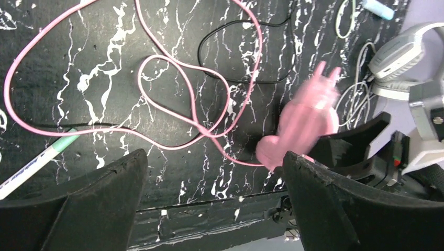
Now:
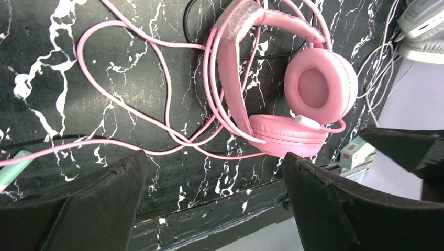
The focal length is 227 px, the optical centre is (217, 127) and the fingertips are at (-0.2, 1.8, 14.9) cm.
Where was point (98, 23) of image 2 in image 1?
[138, 46]
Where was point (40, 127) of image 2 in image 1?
[88, 113]
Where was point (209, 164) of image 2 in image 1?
[207, 166]
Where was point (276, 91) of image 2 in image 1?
[265, 110]
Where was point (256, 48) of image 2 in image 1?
[249, 74]
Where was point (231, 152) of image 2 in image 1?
[226, 158]
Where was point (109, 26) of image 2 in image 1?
[145, 48]
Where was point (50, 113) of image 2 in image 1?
[96, 104]
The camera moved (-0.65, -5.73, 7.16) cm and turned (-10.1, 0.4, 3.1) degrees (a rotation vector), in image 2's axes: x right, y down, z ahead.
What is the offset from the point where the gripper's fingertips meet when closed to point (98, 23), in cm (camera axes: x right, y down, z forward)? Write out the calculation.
Same point in image 1: (138, 46)
Lens distortion: small
With the camera's turn undone = (138, 46) rotated by (10.1, -0.4, -3.1) degrees = (124, 2)
Shift in x = 124 − 98 = 26 px
Pixels from centre = 124 − 217 = -93 px
Depth = (focal length × move right − pixels from centre × move ahead) ÷ shift = (227 × (-0.65) − (-93) × 7.16) ÷ 26 = (-147.55 − (-665.88)) ÷ 26 = 518.33 ÷ 26 = 19.9 cm
Right of the camera ≈ -10.6 cm
Down from the camera ≈ -9.3 cm
Offset = (right, down, depth) − fingertips = (-10.6, -9.3, 19.9) − (-0.2, 1.8, 14.9) = (-10.4, -11.1, 5.0) cm
Would closing now pinch that exact spot? no
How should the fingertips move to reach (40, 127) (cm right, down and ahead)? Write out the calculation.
Same point in image 1: (88, 113)
Lens distortion: small
With the camera's turn undone = (88, 113) rotated by (10.1, -0.4, -3.1) degrees = (81, 79)
Shift in y = 79 − 127 = -48 px
Pixels from centre = 79 − 127 = -48 px
Depth = (focal length × move down − pixels from centre × move ahead) ÷ shift = (227 × (-5.73) − (-48) × 7.16) ÷ (-48) = (-1300.71 − (-343.68)) ÷ (-48) = -957.03 ÷ (-48) = 19.9 cm
Right of the camera ≈ -15.8 cm
Down from the camera ≈ 0.0 cm
Offset = (right, down, depth) − fingertips = (-15.8, 0.0, 19.9) − (-0.2, 1.8, 14.9) = (-15.6, -1.8, 5.0) cm
Would closing now pinch that exact spot? no
